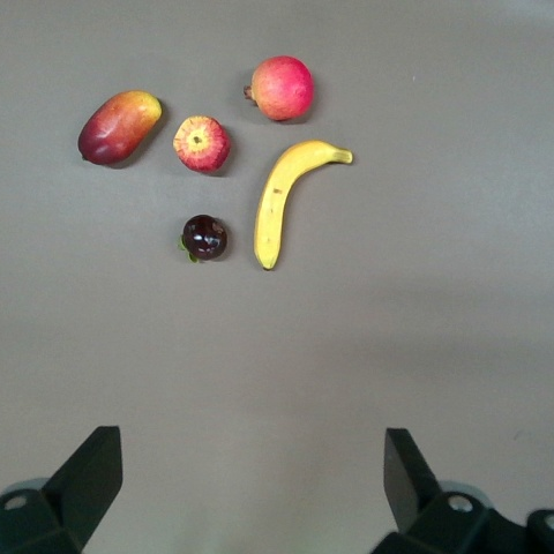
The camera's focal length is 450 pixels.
Which half of the picture (left or right) would you mask so that the oval red-yellow mango disappears? Answer: left
If the banana and the oval red-yellow mango traded places, would the banana then be on the right or left of the oval red-yellow mango in the photo? Answer: left
